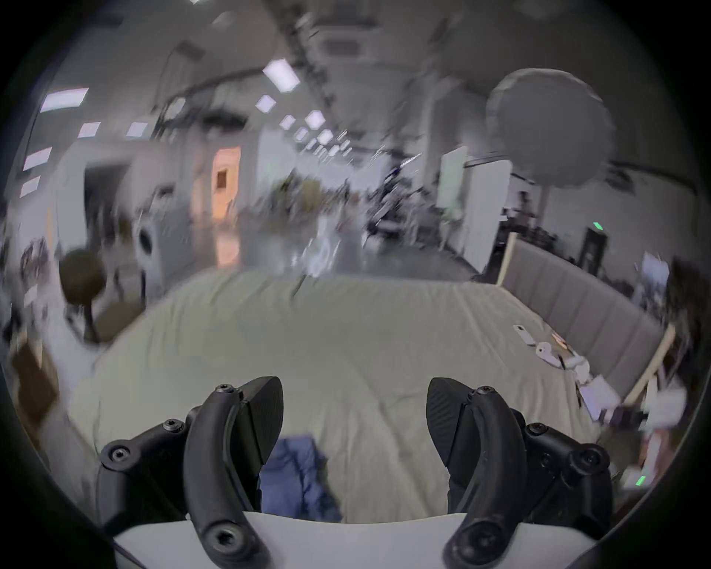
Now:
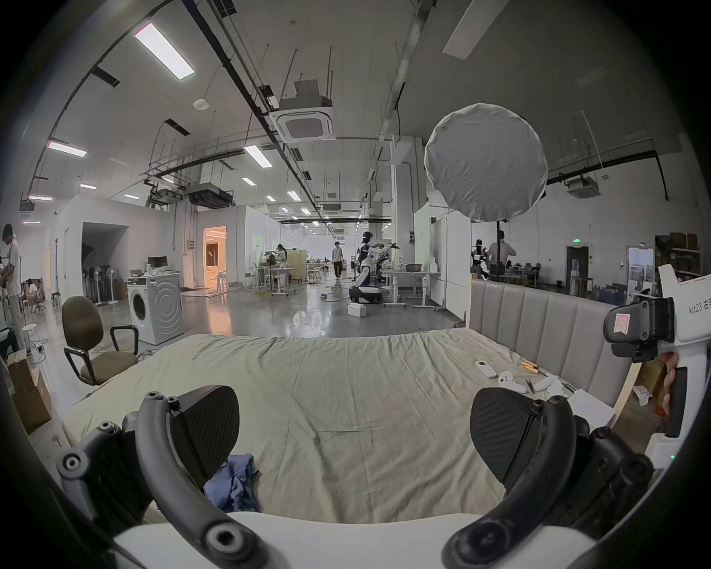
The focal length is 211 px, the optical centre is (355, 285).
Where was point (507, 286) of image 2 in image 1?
[551, 258]
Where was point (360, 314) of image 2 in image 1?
[377, 251]
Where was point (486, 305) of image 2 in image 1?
[524, 270]
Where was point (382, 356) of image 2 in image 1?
[425, 306]
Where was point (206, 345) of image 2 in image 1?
[222, 284]
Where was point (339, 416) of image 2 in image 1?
[397, 376]
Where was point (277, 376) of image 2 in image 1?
[317, 324]
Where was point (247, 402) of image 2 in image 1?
[288, 359]
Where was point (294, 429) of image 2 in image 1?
[351, 393]
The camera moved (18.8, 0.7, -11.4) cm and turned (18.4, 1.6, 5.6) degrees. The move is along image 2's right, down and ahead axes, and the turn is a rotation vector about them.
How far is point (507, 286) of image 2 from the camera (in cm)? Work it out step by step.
In image 1: (551, 258)
Lens distortion: too large to triangulate
Depth ≈ 96.5 cm
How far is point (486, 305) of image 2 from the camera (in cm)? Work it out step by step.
In image 1: (524, 270)
Lens distortion: too large to triangulate
Depth ≈ 112.9 cm
